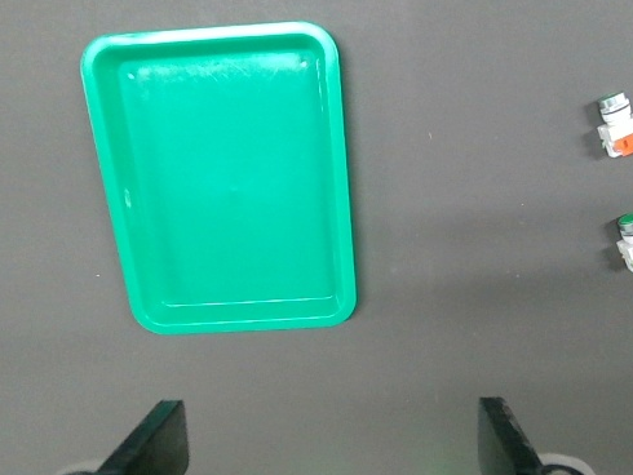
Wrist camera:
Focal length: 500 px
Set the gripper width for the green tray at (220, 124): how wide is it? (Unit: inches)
10.3

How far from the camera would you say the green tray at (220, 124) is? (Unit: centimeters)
54.6

